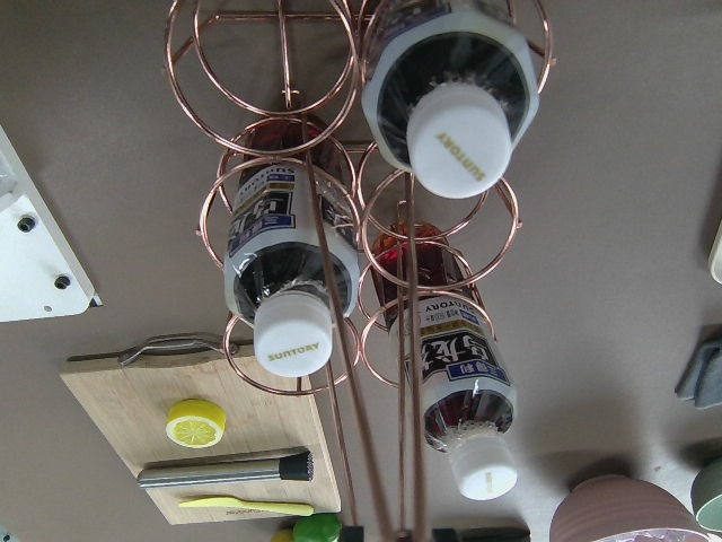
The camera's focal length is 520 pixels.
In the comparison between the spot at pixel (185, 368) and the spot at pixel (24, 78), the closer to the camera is the spot at pixel (24, 78).
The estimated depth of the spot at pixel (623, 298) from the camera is 19.3 inches.
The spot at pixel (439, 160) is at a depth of 8.1 inches.
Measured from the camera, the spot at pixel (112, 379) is 20.1 inches away.
